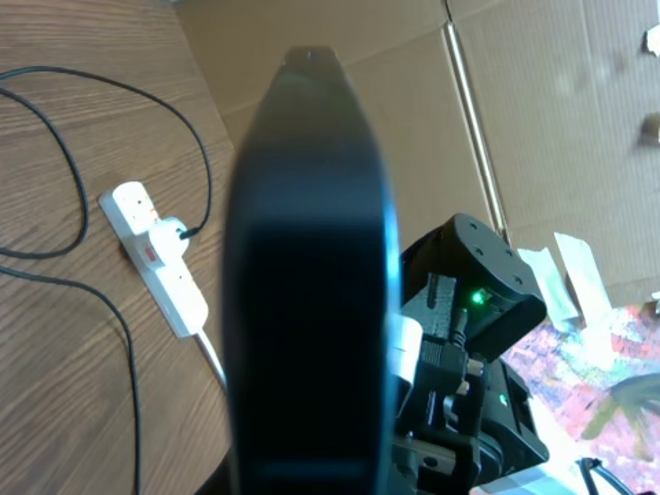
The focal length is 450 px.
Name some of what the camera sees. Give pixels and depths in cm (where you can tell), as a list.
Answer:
- white socket (156, 255): 50.8 cm
- cable (132, 371)
- phone (307, 277): 4.7 cm

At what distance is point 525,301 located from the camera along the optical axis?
0.23 m

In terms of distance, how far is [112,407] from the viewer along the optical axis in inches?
17.77

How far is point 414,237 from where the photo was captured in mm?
880

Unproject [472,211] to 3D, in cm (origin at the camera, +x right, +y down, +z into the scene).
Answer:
(26.5, -6.8, 84.2)

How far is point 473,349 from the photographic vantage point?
0.25 metres

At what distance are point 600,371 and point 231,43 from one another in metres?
0.98

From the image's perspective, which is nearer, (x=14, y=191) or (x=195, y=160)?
(x=14, y=191)

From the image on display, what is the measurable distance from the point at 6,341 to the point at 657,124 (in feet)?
3.04

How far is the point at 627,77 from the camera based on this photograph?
712 mm

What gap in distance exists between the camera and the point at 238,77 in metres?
0.82

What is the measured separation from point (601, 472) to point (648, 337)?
0.72 meters

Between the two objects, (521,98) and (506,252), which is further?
(521,98)

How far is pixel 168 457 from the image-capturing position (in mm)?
504

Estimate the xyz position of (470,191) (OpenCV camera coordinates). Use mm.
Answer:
(257, -102, 825)

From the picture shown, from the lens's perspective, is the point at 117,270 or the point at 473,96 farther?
the point at 473,96

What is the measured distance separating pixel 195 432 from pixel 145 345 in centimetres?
13.5

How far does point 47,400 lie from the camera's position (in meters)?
0.39
